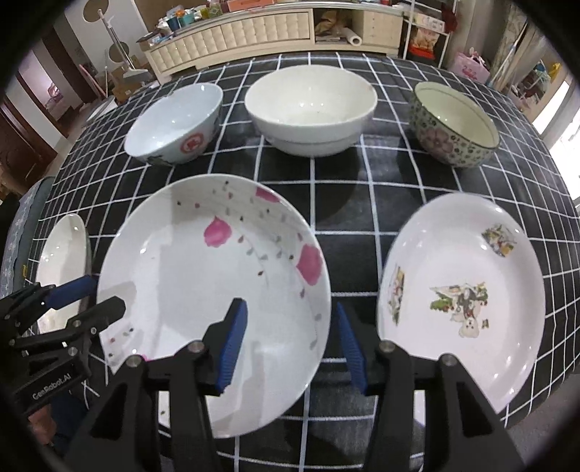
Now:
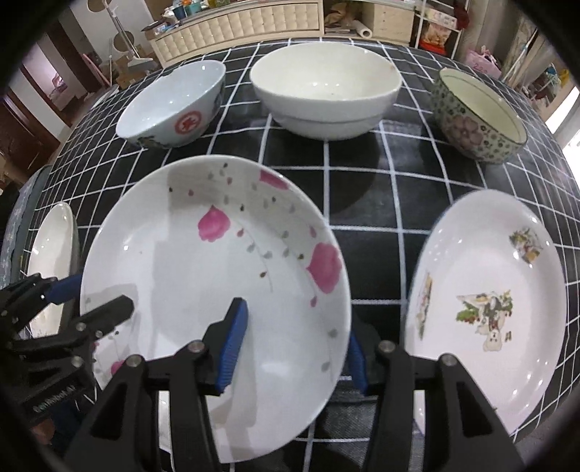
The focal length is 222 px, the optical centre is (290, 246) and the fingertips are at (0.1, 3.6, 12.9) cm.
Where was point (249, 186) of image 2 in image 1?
[247, 200]
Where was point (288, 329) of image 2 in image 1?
[281, 317]
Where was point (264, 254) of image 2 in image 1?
[261, 256]
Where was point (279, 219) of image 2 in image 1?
[273, 227]
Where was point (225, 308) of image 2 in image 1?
[225, 308]
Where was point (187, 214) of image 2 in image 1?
[195, 224]
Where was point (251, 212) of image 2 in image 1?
[249, 222]
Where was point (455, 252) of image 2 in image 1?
[428, 249]
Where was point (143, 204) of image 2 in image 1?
[155, 216]
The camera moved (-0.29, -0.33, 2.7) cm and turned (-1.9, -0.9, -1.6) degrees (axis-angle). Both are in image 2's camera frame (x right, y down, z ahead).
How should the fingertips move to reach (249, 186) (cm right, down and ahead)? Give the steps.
In image 1: (247, 200)
Lens distortion: small
Corrected for the turn = (247, 200) rotated by (1.9, 0.9, 1.6) degrees = (252, 191)
Parallax in y = 191 - 186 = 5 px, too small to triangulate
Depth by eye ≈ 12.8 cm
Right of the camera = (x - centre x) · depth / focal length = (249 - 290) · 12.8 / 222 = -2.4 cm
Down from the camera = (y - centre y) · depth / focal length = (186 - 246) · 12.8 / 222 = -3.5 cm
Offset = (right, down, depth) - fingertips = (-2.4, -3.5, 12.8) - (0.1, 3.6, 12.9) = (-2.5, -7.1, -0.1) cm
Between the fingers? no
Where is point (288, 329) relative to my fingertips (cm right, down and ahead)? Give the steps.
In image 1: (281, 317)
Lens distortion: small
Corrected for the turn = (281, 317) rotated by (1.9, 0.9, 1.6) degrees = (283, 309)
Parallax in y = 309 - 329 = -20 px
Pixels from centre = 309 - 246 = 63 px
Depth = (focal length · move down - pixels from centre · move ahead) / parallax = (222 · (-0.33) - 63 · 2.7) / (-20) = (-73.26 - 170.1) / (-20) = -243.36 / (-20) = 12.2 cm
Right of the camera ≈ -0.1 cm
Down from the camera ≈ 4.8 cm
Offset = (right, down, depth) - fingertips = (-0.1, 4.8, 12.2) - (0.1, 3.6, 12.9) = (-0.2, 1.2, -0.7) cm
Between the fingers? yes
